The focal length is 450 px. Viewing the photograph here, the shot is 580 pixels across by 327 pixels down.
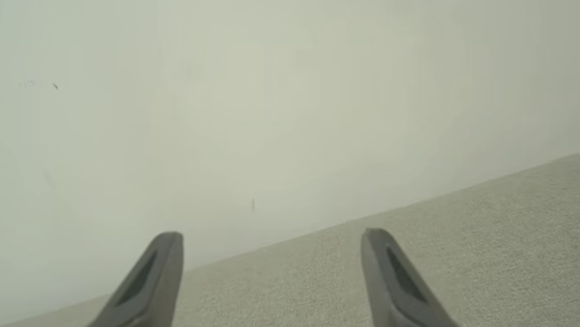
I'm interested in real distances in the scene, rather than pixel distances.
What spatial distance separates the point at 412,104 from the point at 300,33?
0.562 feet

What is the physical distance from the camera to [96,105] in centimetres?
62.3

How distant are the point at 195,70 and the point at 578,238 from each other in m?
0.472

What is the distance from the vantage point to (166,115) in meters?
0.622

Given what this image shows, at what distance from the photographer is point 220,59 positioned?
59.9cm

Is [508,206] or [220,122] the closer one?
[508,206]

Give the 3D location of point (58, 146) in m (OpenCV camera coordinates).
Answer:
(-0.329, -0.024, 0.642)

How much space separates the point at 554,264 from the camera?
0.309m

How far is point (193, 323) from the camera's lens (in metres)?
0.381

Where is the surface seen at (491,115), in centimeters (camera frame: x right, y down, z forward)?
(26.4, -6.2, 59.9)

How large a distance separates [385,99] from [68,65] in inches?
16.57

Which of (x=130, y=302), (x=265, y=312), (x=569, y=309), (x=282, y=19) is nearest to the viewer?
(x=130, y=302)

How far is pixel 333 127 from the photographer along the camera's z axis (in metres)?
0.614

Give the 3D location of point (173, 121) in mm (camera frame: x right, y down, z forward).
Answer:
(-159, -56, 624)

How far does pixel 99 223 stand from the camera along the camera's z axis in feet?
2.201

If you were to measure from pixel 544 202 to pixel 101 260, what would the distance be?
61.4cm

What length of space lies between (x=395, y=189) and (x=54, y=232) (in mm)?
523

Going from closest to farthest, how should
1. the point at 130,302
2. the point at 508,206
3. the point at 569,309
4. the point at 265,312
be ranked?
the point at 130,302 → the point at 569,309 → the point at 265,312 → the point at 508,206

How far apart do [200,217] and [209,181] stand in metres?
0.058

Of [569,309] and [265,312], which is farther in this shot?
[265,312]

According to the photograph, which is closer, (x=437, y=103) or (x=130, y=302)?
(x=130, y=302)

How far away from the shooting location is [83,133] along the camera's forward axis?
0.635m

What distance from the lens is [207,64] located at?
602 millimetres
